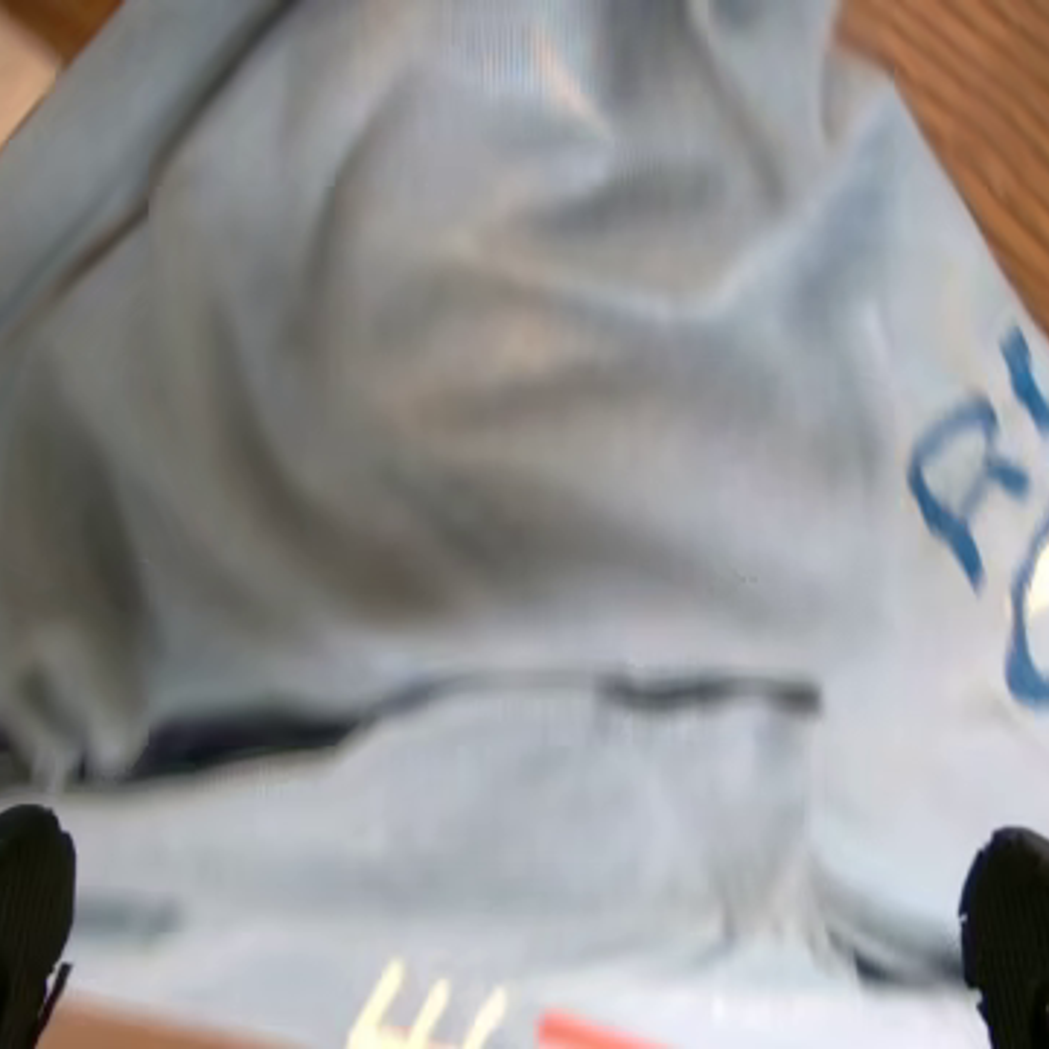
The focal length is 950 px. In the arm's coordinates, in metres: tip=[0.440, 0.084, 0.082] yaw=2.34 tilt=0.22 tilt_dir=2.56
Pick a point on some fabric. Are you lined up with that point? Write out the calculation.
Fabric: at (447, 496)
Going straight down, the gripper lands at: (418, 518)
Gap right in the picture ≈ 0.006 m
Gap up in the picture ≈ 0.004 m
Picture right, in the arm's axes = (cos(yaw), sin(yaw)) = (cos(2.34), sin(2.34)) = (-0.696, 0.718)
Picture up, in the arm's axes = (-sin(yaw), cos(yaw)) = (-0.718, -0.696)
Move = gap right × picture right + gap up × picture up = 0.006 × (-0.696, 0.718) + 0.004 × (-0.718, -0.696) = (-0.007, 0.002) m
New position = tip + move = (0.440, 0.084) + (-0.007, 0.002) = (0.433, 0.086) m
Length of the move = √((-0.007)² + 0.002²) = 0.007 m
Lined up (within 0.02 m)? 0.007 < 0.02, so yes
